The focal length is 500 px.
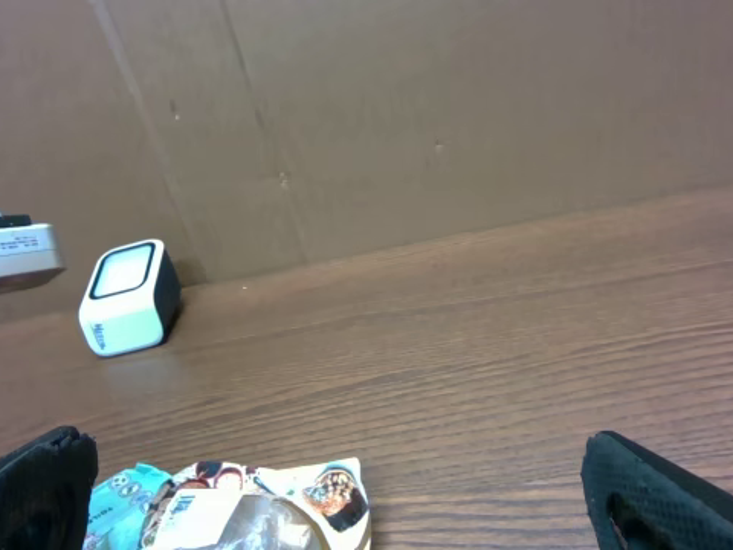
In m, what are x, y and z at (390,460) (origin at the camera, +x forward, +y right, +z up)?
(0.330, 0.016, -0.123)

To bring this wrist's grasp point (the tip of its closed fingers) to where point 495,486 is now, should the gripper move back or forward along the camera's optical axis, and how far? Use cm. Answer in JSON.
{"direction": "forward", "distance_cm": 19.8}

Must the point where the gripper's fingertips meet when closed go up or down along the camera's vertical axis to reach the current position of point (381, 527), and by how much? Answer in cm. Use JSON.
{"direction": "down", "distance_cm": 11.2}

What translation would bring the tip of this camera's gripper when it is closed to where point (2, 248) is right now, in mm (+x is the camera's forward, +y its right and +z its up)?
(121, -160, 47)

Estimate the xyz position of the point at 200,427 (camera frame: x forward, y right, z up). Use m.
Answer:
(0.405, -0.137, -0.126)

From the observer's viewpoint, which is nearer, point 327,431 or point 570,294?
point 327,431

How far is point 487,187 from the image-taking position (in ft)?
1.95

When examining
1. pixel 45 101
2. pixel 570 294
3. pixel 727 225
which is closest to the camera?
pixel 570 294

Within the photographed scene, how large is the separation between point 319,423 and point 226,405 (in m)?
0.10

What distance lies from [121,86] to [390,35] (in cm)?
32.1

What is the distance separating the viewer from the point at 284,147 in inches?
23.31

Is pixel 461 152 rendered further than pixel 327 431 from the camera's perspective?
Yes

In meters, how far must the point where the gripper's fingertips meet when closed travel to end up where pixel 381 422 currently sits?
0.28

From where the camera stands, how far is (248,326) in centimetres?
54.4

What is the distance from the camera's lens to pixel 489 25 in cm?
51.5

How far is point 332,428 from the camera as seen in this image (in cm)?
36.9

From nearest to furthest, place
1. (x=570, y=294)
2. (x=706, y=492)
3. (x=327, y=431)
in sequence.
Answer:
(x=706, y=492)
(x=327, y=431)
(x=570, y=294)

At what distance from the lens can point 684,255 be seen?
1.509 feet

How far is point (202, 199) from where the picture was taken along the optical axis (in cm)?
63.2

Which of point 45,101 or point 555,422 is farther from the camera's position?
point 45,101

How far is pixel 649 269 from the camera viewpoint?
453mm

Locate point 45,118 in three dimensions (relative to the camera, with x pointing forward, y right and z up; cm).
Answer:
(60.1, -40.4, 19.7)

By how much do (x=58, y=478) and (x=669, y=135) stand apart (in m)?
0.64

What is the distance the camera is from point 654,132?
55.0cm

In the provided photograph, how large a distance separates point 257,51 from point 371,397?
0.40 m

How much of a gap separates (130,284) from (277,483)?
35.6 centimetres

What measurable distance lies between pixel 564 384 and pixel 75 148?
0.62 m
